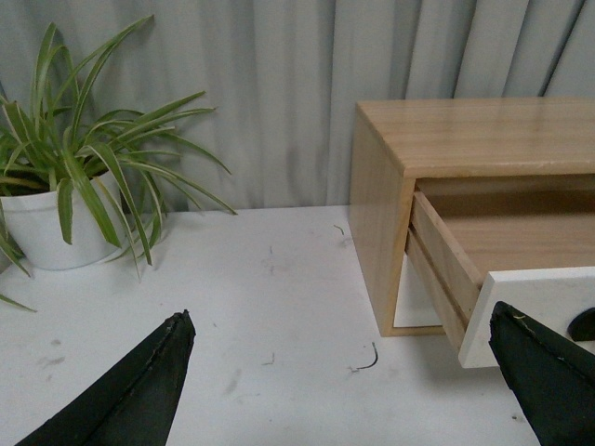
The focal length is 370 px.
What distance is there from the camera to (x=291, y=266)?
0.548m

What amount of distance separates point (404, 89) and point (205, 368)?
491 mm

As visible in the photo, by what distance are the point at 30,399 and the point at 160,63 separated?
1.523ft

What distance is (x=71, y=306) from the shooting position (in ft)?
1.578

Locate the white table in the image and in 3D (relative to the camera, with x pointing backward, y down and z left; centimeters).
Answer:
(279, 307), at (-47.5, 10.1, 2.3)

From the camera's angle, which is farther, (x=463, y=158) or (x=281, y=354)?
(x=281, y=354)

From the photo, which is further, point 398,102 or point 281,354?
point 398,102

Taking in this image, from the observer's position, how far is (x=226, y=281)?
0.521 m

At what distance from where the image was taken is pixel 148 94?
0.582 meters

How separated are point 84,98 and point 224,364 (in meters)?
0.434

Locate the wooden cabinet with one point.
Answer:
(465, 130)

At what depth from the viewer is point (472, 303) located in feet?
0.755

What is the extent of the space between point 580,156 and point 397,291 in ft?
0.671

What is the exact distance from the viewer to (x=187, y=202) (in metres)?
0.682

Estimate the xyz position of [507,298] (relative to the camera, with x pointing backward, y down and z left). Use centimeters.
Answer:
(-21.2, 4.1, -12.0)

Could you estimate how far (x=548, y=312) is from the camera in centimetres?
22.2

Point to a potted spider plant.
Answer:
(56,224)

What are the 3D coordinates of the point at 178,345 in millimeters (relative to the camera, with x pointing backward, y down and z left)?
(-91, 29, 29)

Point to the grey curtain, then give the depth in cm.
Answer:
[279,93], 58.0 cm

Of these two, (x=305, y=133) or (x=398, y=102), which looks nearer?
(x=398, y=102)

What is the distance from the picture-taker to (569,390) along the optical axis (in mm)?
75
